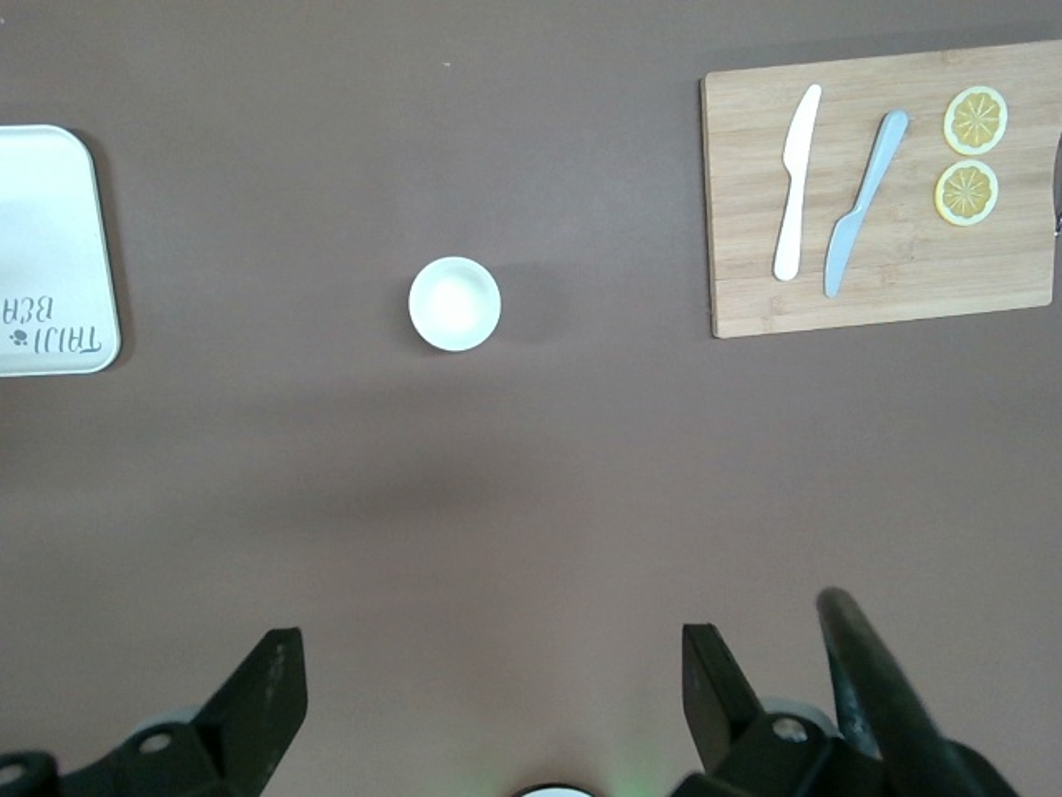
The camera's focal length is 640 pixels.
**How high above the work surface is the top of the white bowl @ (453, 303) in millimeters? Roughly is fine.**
about 70 millimetres

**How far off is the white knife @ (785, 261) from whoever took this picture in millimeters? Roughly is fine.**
about 600 millimetres

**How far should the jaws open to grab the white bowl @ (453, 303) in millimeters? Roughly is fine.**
about 77 millimetres

